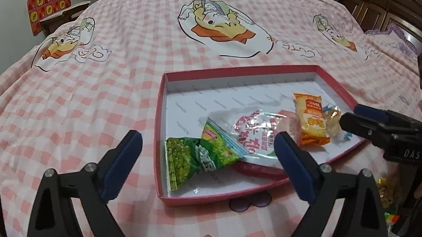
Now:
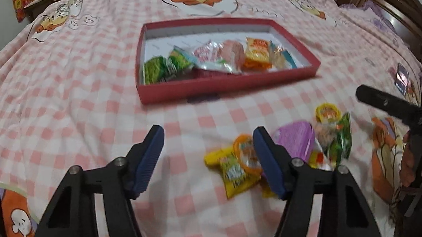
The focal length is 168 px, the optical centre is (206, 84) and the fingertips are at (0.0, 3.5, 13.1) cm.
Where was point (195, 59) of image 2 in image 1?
[242, 148]
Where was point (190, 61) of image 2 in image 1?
[235, 153]
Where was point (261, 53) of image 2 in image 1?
[318, 122]
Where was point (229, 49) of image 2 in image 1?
[286, 127]
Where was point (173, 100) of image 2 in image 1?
[210, 204]
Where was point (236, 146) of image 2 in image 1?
out of view
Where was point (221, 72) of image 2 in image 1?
[278, 168]
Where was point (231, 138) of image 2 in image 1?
out of view
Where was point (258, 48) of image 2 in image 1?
[312, 114]
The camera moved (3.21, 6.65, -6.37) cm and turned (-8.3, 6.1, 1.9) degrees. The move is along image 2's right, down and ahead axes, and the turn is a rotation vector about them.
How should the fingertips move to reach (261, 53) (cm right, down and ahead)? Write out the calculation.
Match in image 1: (318, 122)
Lens distortion: too large to triangulate
Depth by eye ≈ 25.0 cm
Right of the camera ≈ 8.7 cm
Down from the camera ≈ -5.0 cm
Offset = (right, down, depth) - fingertips = (8.7, -5.0, 25.0) - (0.0, 3.5, 13.1) = (8.7, -8.5, 11.9) cm
If I closed now, would that point be between the fingertips? no
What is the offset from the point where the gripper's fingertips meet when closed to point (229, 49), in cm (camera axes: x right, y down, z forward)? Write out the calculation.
Match in image 1: (286, 127)
Lens distortion: too large to triangulate
Depth by eye ≈ 22.6 cm
Right of the camera ≈ 3.2 cm
Down from the camera ≈ -4.9 cm
Offset = (right, down, depth) - fingertips = (3.2, -4.9, 22.6) - (0.0, 3.5, 13.1) = (3.2, -8.4, 9.5) cm
If I closed now, would that point be between the fingertips? no
